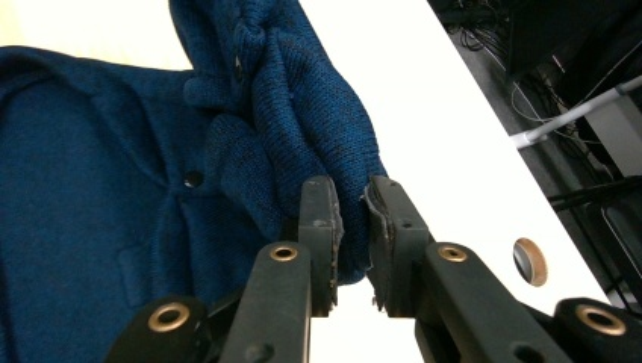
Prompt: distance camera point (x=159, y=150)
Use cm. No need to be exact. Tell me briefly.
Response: Point (x=159, y=150) sits about 22 cm away.

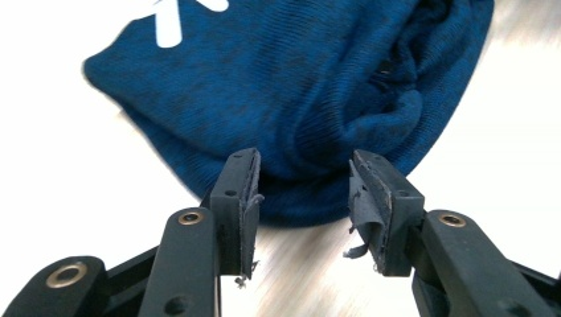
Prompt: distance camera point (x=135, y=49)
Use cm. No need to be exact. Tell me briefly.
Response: Point (x=135, y=49) sits about 18 cm away.

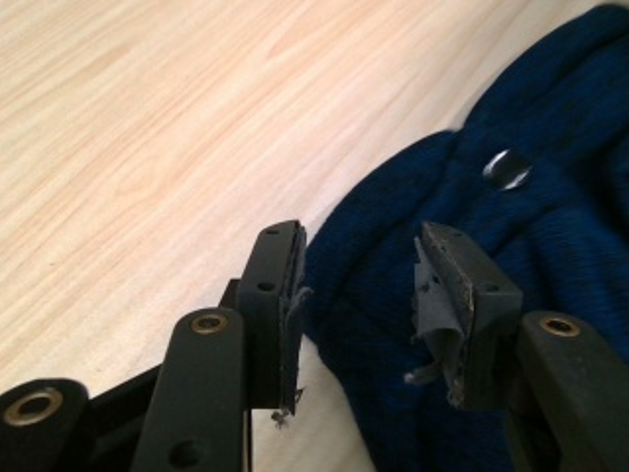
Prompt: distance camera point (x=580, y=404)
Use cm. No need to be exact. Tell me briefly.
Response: Point (x=580, y=404) sits about 5 cm away.

